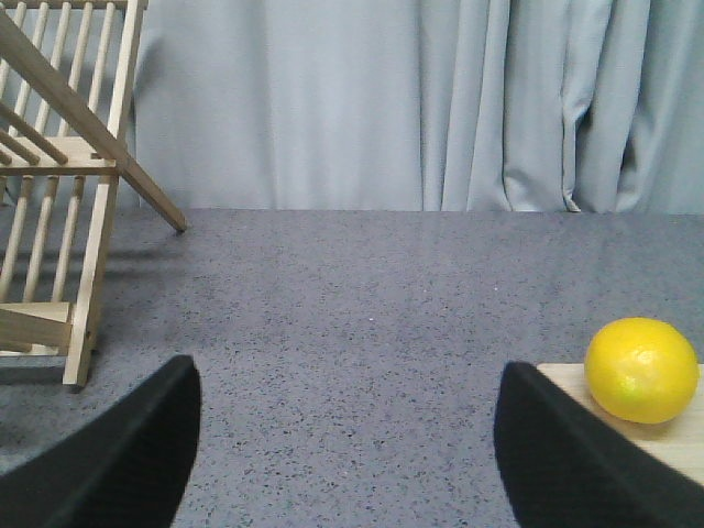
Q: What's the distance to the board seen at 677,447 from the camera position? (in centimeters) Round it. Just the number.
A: 35
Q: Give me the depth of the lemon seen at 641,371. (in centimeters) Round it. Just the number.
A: 33
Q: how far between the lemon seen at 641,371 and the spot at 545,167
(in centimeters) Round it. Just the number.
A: 40
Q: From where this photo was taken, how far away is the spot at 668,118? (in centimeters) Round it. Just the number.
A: 66
